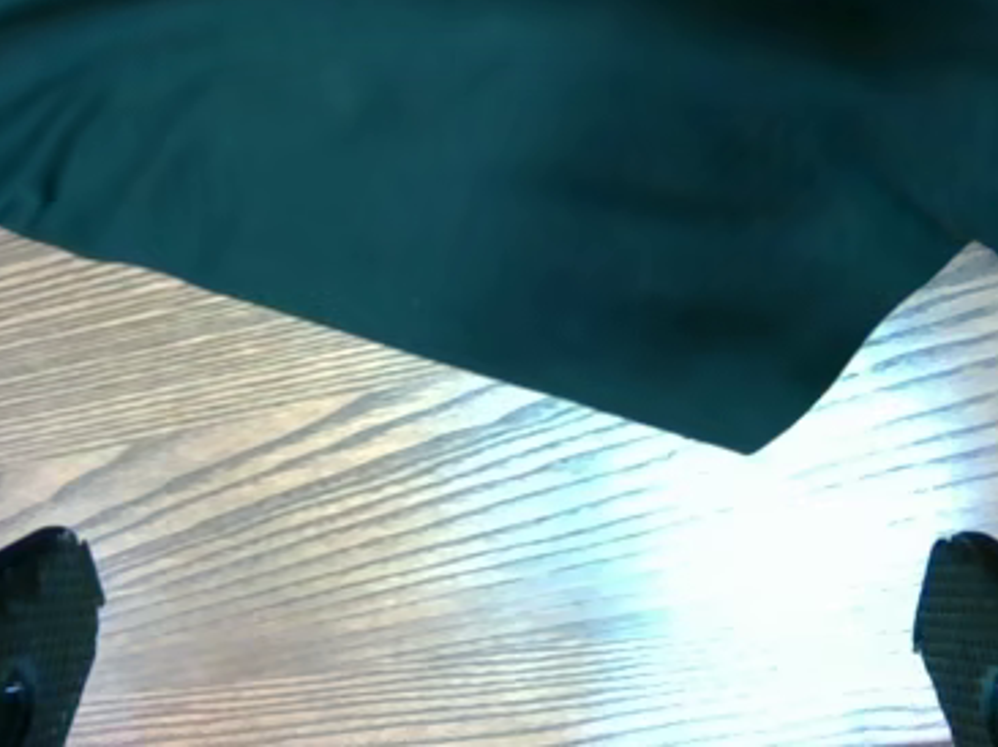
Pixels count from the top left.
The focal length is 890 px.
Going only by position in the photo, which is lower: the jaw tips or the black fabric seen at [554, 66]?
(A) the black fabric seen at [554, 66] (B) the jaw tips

B

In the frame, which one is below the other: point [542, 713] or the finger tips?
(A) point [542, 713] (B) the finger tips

A

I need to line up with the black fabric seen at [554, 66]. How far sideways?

0.012 m to the right

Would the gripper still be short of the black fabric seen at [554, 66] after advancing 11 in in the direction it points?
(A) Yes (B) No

B

